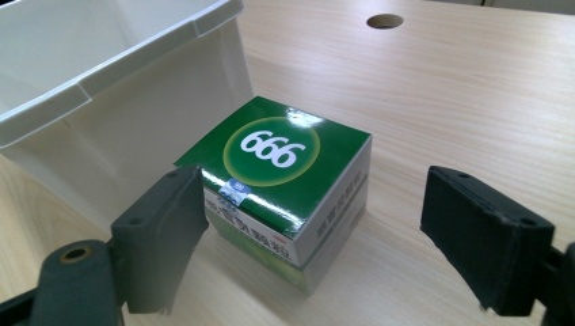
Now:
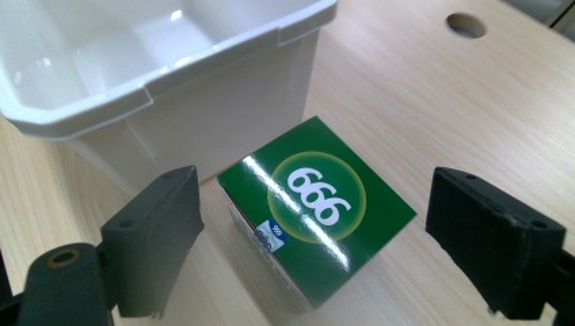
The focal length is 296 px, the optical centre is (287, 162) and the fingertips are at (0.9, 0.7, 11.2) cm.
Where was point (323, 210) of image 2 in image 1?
[279, 157]
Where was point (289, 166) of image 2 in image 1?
[240, 135]
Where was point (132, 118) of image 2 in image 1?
[75, 121]
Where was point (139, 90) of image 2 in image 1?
[74, 87]
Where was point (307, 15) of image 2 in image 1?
[215, 7]
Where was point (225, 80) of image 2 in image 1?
[161, 79]
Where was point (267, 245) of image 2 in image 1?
[232, 201]
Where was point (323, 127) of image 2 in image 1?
[268, 100]
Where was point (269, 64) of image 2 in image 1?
[198, 60]
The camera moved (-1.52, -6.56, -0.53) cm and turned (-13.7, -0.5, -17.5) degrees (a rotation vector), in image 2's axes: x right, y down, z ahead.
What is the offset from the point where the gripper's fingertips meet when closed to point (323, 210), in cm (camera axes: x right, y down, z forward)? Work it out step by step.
In image 1: (279, 157)
Lens distortion: small
Without the rotation = (279, 157) rotated by (13.7, 0.5, 17.5) degrees = (294, 84)
Parallax in y = 84 − 210 = -126 px
Pixels from centre = 84 − 162 = -78 px
Depth = (focal length × move down − pixels from centre × move ahead) / parallax = (296 × (-6.56) − (-78) × (-0.53)) / (-126) = (-1941.76 − 41.34) / (-126) = -1983.1 / (-126) = 15.7 cm
Right of the camera = (x − centre x) × depth / focal length = (323 − 287) × 15.7 / 296 = 1.9 cm
Down from the camera = (y − centre y) × depth / focal length = (210 − 162) × 15.7 / 296 = 2.5 cm
Offset = (right, down, depth) − fingertips = (1.9, 2.5, 15.7) − (0.9, 0.7, 11.2) = (1.0, 1.8, 4.5) cm
Between the fingers? no
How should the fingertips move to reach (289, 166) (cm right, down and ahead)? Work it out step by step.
In image 1: (240, 135)
Lens distortion: small
Without the rotation = (240, 135) rotated by (13.7, 0.5, 17.5) degrees = (262, 48)
Parallax in y = 48 − 166 = -118 px
Pixels from centre = 48 − 162 = -114 px
Depth = (focal length × move down − pixels from centre × move ahead) / parallax = (296 × (-6.56) − (-114) × (-0.53)) / (-118) = (-1941.76 − 60.42) / (-118) = -2002.18 / (-118) = 17.0 cm
Right of the camera = (x − centre x) × depth / focal length = (289 − 287) × 17.0 / 296 = 0.1 cm
Down from the camera = (y − centre y) × depth / focal length = (166 − 162) × 17.0 / 296 = 0.2 cm
Offset = (right, down, depth) − fingertips = (0.1, 0.2, 17.0) − (0.9, 0.7, 11.2) = (-0.8, -0.5, 5.8) cm
Between the fingers? no
